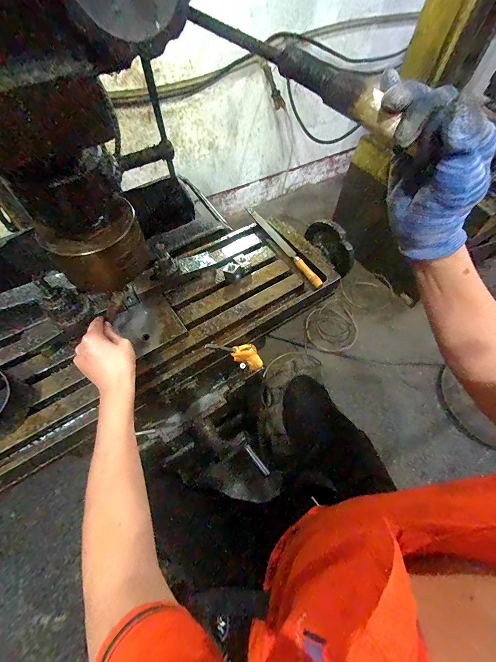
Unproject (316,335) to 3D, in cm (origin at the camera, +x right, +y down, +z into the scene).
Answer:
(37.6, 2.6, 157.3)

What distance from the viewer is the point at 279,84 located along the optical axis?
1477 millimetres

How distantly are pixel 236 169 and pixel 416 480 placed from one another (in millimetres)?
1971

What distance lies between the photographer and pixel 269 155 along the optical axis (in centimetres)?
187.2

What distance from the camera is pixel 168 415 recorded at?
1.978 ft

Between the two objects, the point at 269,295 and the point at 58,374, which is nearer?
the point at 58,374

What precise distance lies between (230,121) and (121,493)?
184.6 cm

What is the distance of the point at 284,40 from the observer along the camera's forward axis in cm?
142.7

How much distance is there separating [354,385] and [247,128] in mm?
1559

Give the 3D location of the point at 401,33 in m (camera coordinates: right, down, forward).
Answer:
(0.953, -1.850, 1.784)

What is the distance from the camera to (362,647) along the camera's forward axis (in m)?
0.132

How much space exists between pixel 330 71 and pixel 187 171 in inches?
39.13

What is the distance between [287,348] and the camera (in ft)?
4.871

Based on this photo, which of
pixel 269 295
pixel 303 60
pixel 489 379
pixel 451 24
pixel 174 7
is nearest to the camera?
pixel 174 7

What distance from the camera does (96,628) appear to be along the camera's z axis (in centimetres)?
22.6

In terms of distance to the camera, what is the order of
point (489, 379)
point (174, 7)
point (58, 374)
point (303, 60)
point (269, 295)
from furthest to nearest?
point (303, 60), point (269, 295), point (58, 374), point (489, 379), point (174, 7)

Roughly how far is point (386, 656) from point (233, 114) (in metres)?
1.942

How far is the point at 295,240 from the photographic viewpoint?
2.139 ft

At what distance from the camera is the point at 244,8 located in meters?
1.454

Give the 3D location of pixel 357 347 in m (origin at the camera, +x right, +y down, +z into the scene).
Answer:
(0.605, 0.092, 1.592)

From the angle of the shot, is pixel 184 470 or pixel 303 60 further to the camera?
pixel 303 60

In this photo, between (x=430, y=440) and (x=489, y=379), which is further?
(x=430, y=440)

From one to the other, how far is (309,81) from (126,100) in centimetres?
104.6
